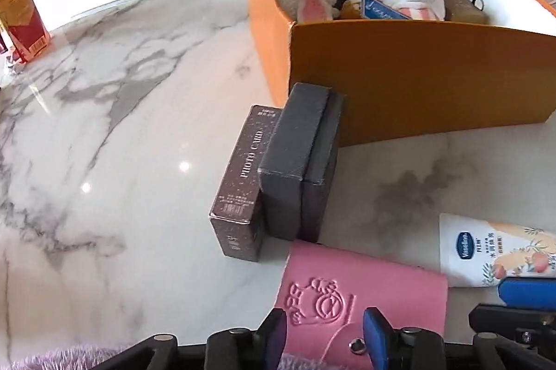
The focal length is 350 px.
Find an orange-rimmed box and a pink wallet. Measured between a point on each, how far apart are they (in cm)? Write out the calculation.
Orange-rimmed box: pixel (409, 78), depth ≈ 21.8 cm
Pink wallet: pixel (326, 289), depth ≈ 19.8 cm
Offset across the image ≈ 15.2 cm
Depth offset = 21.8 - 19.8 = 2.0 cm
Straight-line distance = sqrt(offset across the image^2 + depth offset^2) = sqrt(15.2^2 + 2.0^2) = 15.3 cm
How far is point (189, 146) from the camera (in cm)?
26.4
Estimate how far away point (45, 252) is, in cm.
21.2
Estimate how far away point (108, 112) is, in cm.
27.9
